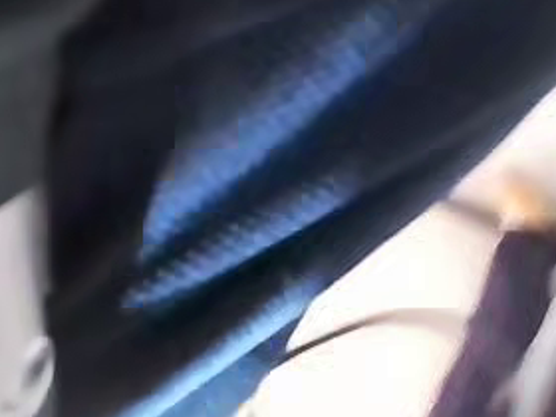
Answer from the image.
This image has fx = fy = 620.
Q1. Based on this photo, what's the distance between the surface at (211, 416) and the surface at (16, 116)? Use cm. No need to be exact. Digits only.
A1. 7

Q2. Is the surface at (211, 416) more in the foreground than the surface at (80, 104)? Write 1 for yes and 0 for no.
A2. 0

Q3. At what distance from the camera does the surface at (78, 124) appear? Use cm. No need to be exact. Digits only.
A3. 9

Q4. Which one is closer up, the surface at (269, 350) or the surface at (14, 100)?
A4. surface at (14, 100)

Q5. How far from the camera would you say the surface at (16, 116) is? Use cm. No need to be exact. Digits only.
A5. 7

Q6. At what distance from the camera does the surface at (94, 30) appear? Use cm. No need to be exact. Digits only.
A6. 8

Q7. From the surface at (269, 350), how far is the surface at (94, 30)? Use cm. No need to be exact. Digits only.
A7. 6

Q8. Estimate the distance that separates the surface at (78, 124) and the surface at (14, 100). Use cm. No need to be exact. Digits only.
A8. 2

